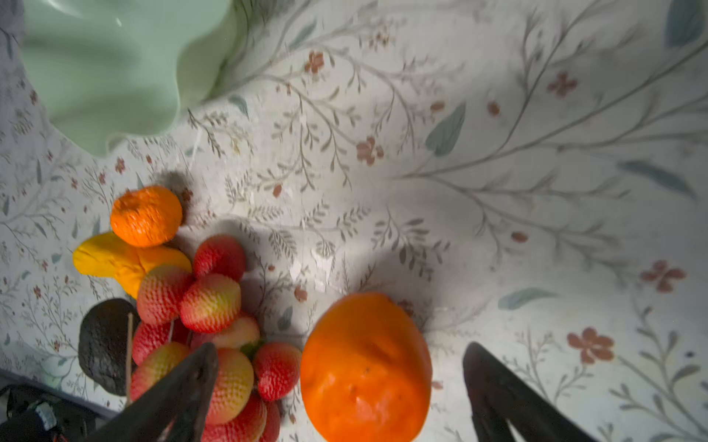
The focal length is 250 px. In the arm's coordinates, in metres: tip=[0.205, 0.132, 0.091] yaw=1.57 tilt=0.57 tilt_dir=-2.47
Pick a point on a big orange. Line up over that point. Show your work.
Big orange: pixel (365, 365)
Going straight down, the gripper lands at: (358, 326)
Gap right in the image: about 0.006 m
Gap up in the image: about -0.013 m
Image right, in the arm's axes = (cos(yaw), sin(yaw)) = (cos(1.57), sin(1.57)) = (0.001, 1.000)
Image up, in the arm's axes = (-sin(yaw), cos(yaw)) = (-1.000, 0.001)
Move = gap right * image right + gap up * image up = 0.006 * (0.001, 1.000) + (-0.013) * (-1.000, 0.001) = (0.013, 0.006) m
Target = tip + move = (0.205, 0.132) + (0.013, 0.006) = (0.218, 0.138) m
Length of the move = sqrt(0.013^2 + 0.006^2) = 0.014 m
Lined up before moving (within 0.02 m)? 0.014 < 0.02, so yes
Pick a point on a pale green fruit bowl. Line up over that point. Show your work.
Pale green fruit bowl: pixel (124, 62)
Going straight down, the gripper lands at: (358, 326)
Gap right in the image: about -0.244 m
Gap up in the image: about 0.182 m
Image right, in the arm's axes = (cos(yaw), sin(yaw)) = (cos(1.57), sin(1.57)) = (0.001, 1.000)
Image up, in the arm's axes = (-sin(yaw), cos(yaw)) = (-1.000, 0.001)
Move = gap right * image right + gap up * image up = -0.244 * (0.001, 1.000) + 0.182 * (-1.000, 0.001) = (-0.182, -0.244) m
Target = tip + move = (0.205, 0.132) + (-0.182, -0.244) = (0.023, -0.112) m
Length of the move = sqrt((-0.182)^2 + (-0.244)^2) = 0.304 m
Lined up before moving (within 0.02 m)? 0.304 >= 0.02, so no
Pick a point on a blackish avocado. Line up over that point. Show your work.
Blackish avocado: pixel (104, 324)
Going straight down, the gripper lands at: (358, 326)
Gap right in the image: about -0.252 m
Gap up in the image: about -0.050 m
Image right, in the arm's axes = (cos(yaw), sin(yaw)) = (cos(1.57), sin(1.57)) = (0.001, 1.000)
Image up, in the arm's axes = (-sin(yaw), cos(yaw)) = (-1.000, 0.001)
Move = gap right * image right + gap up * image up = -0.252 * (0.001, 1.000) + (-0.050) * (-1.000, 0.001) = (0.050, -0.252) m
Target = tip + move = (0.205, 0.132) + (0.050, -0.252) = (0.255, -0.120) m
Length of the move = sqrt(0.050^2 + (-0.252)^2) = 0.257 m
Lined up before moving (within 0.02 m)? 0.257 >= 0.02, so no
